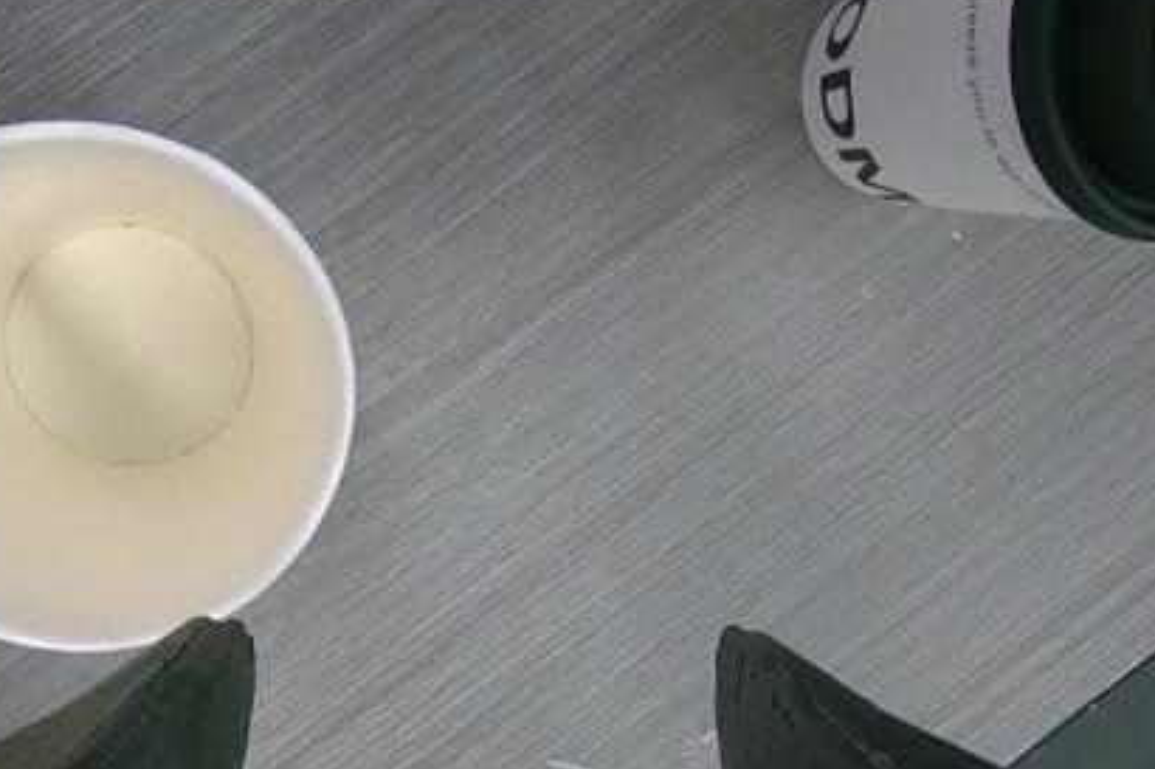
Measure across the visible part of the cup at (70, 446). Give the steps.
True size ≈ 8.6 cm
Edges: (70, 122), (70, 649)
Size in pixels = 649 - 122 = 527 px
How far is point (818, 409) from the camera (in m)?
0.337
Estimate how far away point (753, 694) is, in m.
0.128
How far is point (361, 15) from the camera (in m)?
0.281
